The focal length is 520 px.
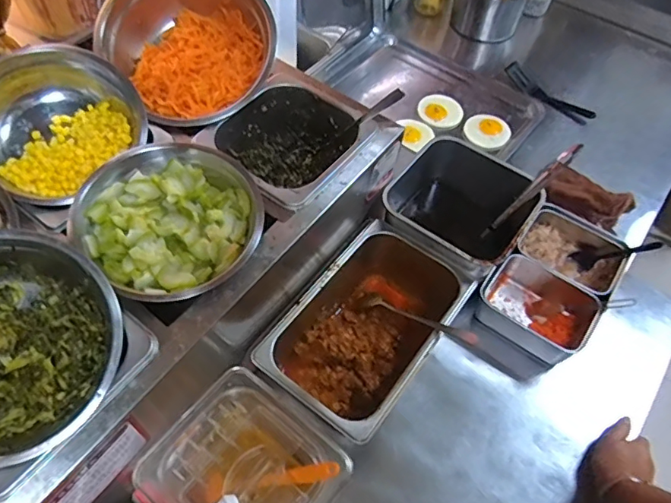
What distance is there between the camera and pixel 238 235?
53.3 cm

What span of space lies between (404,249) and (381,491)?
1.035 feet

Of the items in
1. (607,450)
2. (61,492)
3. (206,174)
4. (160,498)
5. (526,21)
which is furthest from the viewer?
(526,21)

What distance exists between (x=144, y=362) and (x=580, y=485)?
526mm

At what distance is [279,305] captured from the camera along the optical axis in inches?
24.30

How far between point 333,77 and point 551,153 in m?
0.47

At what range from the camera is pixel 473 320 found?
2.436 feet

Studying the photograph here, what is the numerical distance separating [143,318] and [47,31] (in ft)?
1.51

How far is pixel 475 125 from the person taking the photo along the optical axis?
101.0 cm

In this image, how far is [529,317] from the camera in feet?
2.44

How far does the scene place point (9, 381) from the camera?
0.41m

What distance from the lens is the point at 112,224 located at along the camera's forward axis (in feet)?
1.69

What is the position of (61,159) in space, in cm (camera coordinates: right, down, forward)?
(-30.4, -10.1, 55.9)

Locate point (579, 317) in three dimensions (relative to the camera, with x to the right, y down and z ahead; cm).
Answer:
(33.3, 9.0, 72.5)

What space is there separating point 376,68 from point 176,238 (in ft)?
2.40

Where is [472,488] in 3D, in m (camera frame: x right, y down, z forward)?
(0.159, 0.277, 0.614)

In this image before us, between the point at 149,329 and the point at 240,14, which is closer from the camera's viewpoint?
the point at 149,329

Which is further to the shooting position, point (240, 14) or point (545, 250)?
point (545, 250)

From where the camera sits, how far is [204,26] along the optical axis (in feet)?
2.18

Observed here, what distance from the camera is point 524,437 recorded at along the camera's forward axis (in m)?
0.65

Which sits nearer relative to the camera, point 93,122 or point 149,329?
point 149,329

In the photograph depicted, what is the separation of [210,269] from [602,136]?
2.780 ft

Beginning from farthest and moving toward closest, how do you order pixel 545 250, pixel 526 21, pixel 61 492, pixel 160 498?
pixel 526 21 > pixel 545 250 > pixel 160 498 > pixel 61 492
